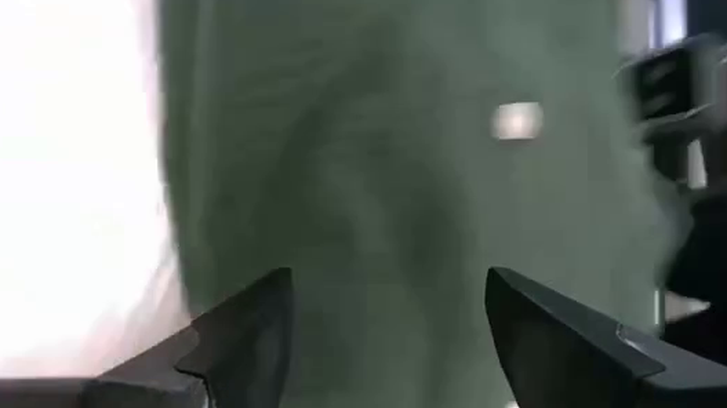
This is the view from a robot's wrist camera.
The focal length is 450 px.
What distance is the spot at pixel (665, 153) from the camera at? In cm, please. 25.4 centimetres.
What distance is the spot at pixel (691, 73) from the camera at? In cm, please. 24.5 centimetres.
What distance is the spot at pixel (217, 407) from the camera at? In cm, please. 6.1 centimetres.
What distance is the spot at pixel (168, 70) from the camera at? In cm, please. 14.3 centimetres.
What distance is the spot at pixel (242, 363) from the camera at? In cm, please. 6.9 centimetres.
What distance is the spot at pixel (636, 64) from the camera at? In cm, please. 27.1 centimetres.
